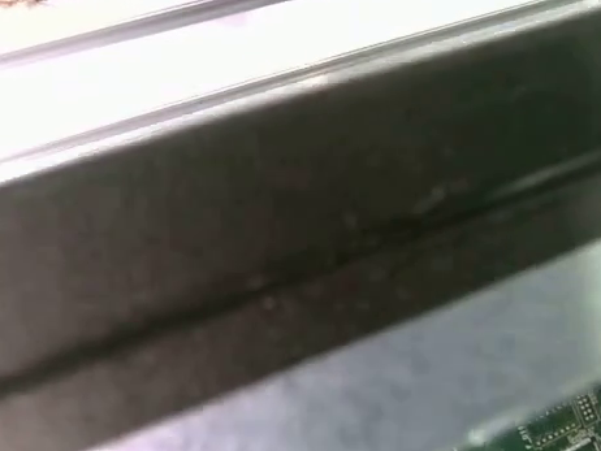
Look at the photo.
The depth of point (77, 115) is 19.7 centimetres.
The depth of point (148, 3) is 21.0 centimetres.
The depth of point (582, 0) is 24.6 centimetres.
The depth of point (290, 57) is 21.6 centimetres.
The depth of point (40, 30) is 20.1 centimetres.
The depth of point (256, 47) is 21.5 centimetres.
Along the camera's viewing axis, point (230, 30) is 21.5 centimetres out.
